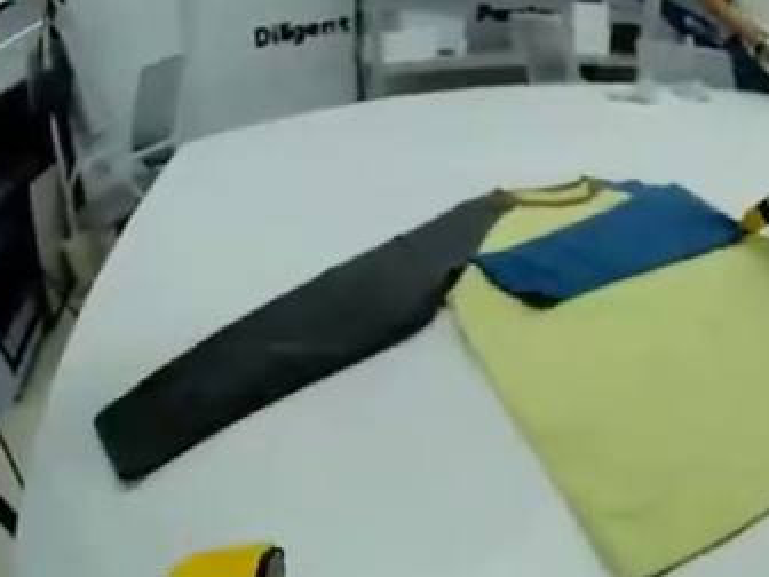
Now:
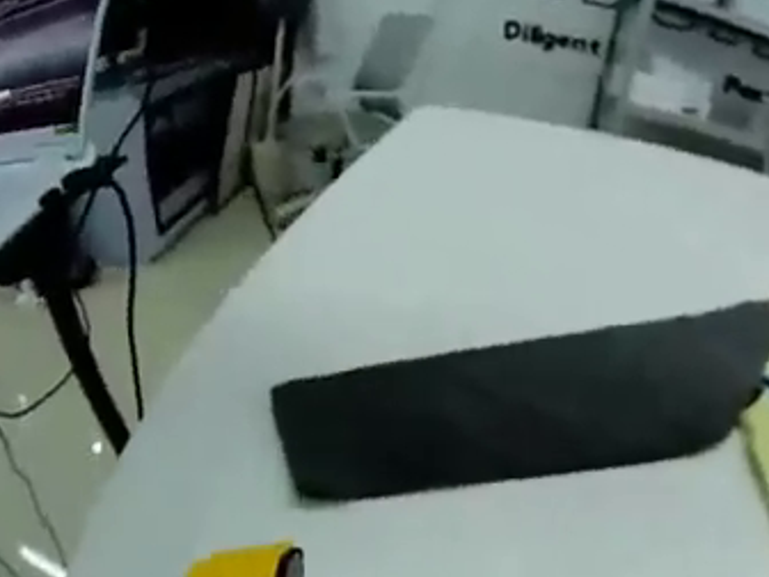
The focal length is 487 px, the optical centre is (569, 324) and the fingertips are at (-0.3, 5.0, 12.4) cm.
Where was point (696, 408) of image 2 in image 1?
[404, 304]
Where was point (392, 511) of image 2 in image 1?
[184, 464]
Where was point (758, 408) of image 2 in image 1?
[462, 285]
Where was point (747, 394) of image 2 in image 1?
[448, 277]
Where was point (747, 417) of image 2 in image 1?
[451, 296]
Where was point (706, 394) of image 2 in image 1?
[412, 291]
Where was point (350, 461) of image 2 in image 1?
[152, 441]
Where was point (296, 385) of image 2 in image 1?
[110, 408]
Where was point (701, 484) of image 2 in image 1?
[413, 362]
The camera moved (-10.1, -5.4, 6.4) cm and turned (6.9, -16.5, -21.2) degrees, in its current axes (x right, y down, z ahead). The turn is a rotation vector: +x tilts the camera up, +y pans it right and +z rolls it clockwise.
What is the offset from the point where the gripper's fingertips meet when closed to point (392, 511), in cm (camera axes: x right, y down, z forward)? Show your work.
In image 1: (184, 464)
Lens distortion: too large to triangulate
Depth by eye ≈ 21.2 cm
Right of the camera ≈ -8.5 cm
Down from the camera ≈ 9.1 cm
Offset = (right, down, depth) - fingertips = (-8.5, 9.1, 21.2) - (-0.3, 5.0, 12.4) = (-8.2, 4.1, 8.8) cm
Is that point where the fingertips would close? no
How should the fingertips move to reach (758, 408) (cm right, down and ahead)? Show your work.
In image 1: (462, 285)
Lens distortion: too large to triangulate
Depth by eye ≈ 32.7 cm
Right of the camera ≈ 13.6 cm
Down from the camera ≈ 6.1 cm
Offset = (right, down, depth) - fingertips = (13.6, 6.1, 32.7) - (-0.3, 5.0, 12.4) = (13.9, 1.1, 20.3) cm
Is that point where the fingertips would close? no
